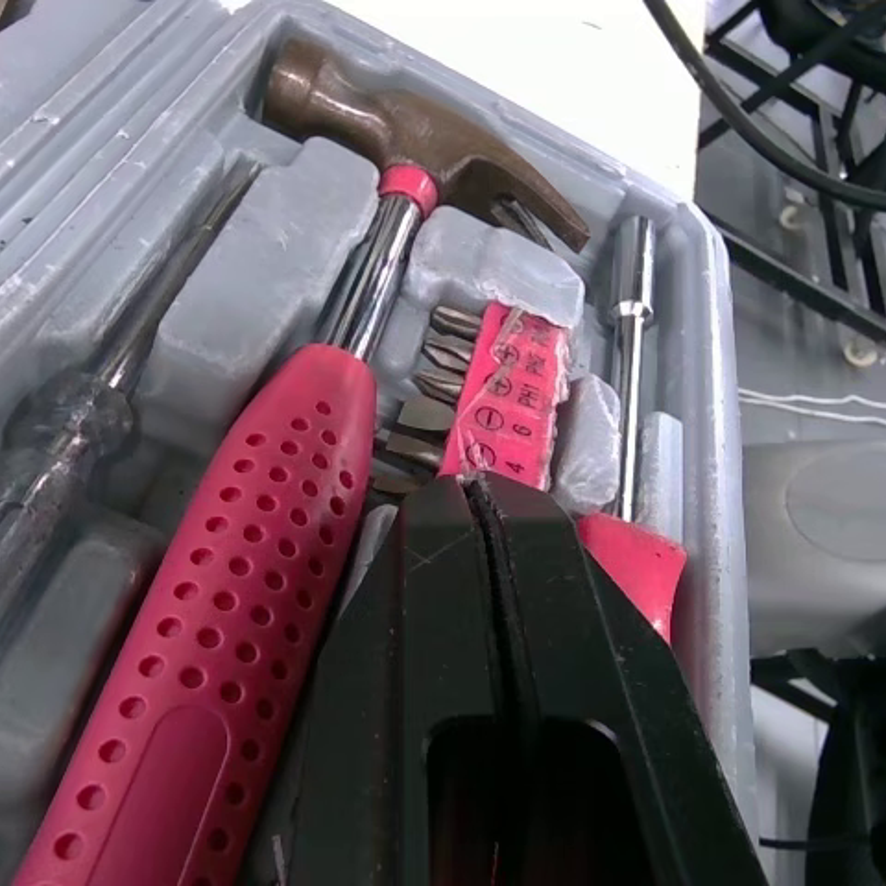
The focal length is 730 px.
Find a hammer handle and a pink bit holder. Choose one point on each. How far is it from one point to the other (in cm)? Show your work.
Hammer handle: at (231, 610), depth ≈ 8.8 cm
Pink bit holder: at (499, 395), depth ≈ 12.5 cm
Offset in the image plane ≈ 4.7 cm
Depth offset = 12.5 - 8.8 = 3.7 cm
Straight-line distance = √(offset in the image plane² + depth offset²) = √(4.7² + 3.7²) = 6.0 cm
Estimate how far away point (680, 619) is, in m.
0.115
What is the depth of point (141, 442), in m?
0.111
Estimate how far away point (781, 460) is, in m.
0.288
